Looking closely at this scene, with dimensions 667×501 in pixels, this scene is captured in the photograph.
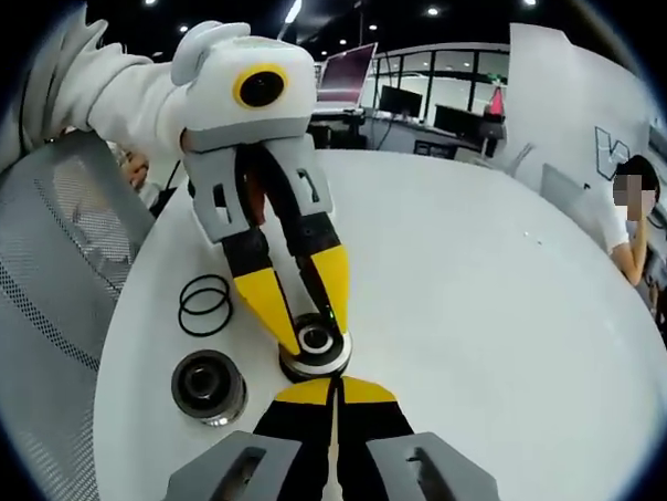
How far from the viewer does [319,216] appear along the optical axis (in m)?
0.137

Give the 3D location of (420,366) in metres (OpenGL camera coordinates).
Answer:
(0.057, -0.076, -0.133)

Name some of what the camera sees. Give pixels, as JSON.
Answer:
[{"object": "mesh chair", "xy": [43, 269]}]

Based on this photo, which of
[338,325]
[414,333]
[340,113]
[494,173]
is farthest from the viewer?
[494,173]

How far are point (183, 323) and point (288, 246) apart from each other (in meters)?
0.101

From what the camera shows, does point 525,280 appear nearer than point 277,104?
No

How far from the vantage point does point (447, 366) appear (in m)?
0.132

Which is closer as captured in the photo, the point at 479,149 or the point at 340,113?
the point at 340,113

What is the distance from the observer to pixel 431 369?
5.13 inches

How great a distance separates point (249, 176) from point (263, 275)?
7.7 cm

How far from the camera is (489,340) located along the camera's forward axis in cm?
14.9

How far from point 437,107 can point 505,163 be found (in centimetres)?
154.6

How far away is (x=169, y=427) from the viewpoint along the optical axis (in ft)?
0.262

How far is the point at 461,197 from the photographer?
0.406 meters

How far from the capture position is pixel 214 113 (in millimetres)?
90

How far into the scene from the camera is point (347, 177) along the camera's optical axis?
1.355 feet

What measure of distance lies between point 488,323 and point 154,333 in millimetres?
272

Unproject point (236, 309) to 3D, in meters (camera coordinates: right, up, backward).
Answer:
(-0.072, -0.043, -0.160)
